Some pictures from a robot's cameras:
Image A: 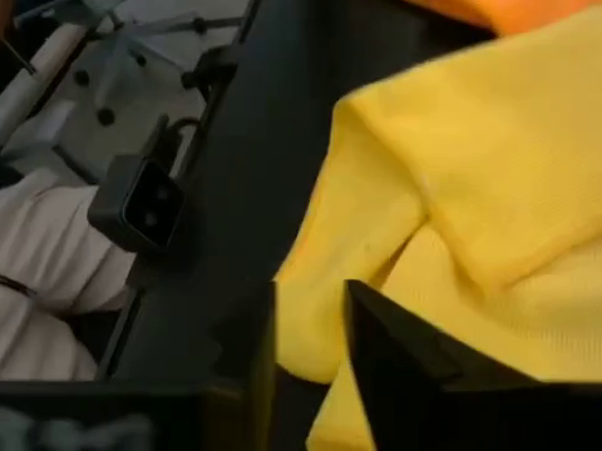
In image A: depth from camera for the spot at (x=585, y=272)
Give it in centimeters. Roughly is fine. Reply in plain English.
Estimated at 17 cm.
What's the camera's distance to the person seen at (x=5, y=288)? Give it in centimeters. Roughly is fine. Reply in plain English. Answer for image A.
Looks like 59 cm.
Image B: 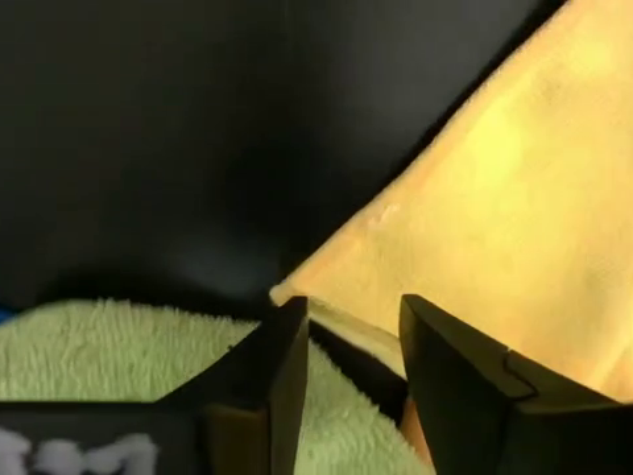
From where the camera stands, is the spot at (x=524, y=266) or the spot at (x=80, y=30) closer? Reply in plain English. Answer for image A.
The spot at (x=524, y=266), I think.
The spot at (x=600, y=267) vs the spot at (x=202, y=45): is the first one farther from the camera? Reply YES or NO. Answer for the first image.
NO
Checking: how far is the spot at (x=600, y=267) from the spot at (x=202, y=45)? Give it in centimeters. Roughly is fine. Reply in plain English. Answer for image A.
I'd say 184 cm.
